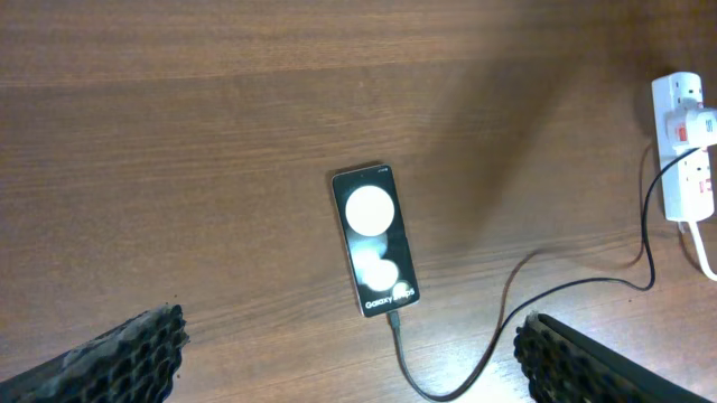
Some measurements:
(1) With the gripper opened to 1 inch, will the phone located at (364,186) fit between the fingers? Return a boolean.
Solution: false
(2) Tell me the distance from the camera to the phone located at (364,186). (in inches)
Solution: 16.1 inches
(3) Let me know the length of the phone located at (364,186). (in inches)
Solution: 6.4 inches
